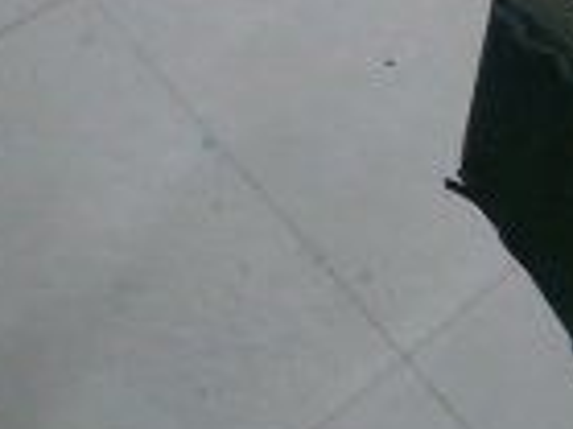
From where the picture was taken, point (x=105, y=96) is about seventeen centimetres away.
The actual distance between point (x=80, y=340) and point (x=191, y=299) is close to two centimetres.
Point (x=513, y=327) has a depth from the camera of sixteen centimetres.
